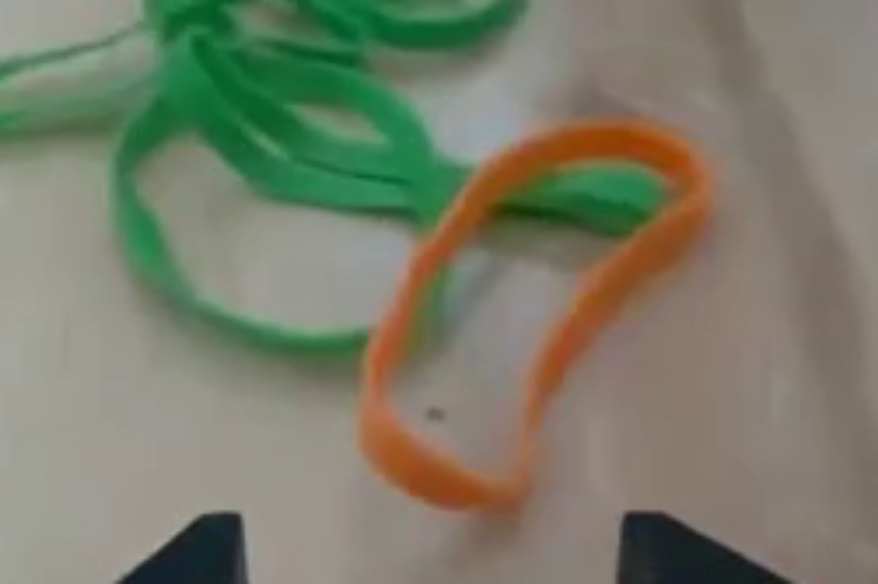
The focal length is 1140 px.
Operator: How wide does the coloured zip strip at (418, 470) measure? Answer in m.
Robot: about 0.026 metres
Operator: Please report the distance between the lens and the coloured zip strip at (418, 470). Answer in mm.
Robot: about 134 millimetres
